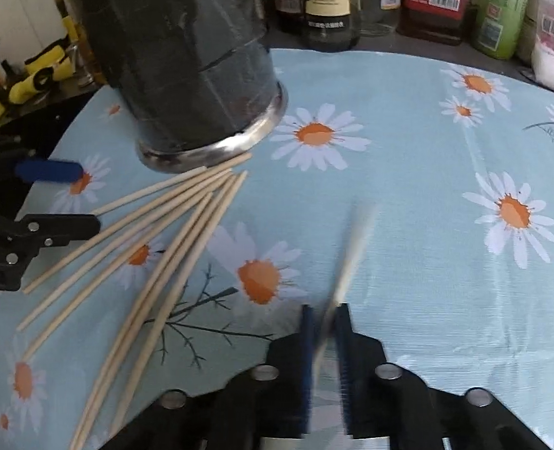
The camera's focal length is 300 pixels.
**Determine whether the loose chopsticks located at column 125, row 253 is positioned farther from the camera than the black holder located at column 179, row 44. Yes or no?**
Yes

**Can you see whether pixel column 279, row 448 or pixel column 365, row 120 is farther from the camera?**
Pixel column 365, row 120

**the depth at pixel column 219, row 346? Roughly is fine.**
128 mm

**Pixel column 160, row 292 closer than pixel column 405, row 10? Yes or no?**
Yes

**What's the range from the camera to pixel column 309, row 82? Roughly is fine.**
217 mm

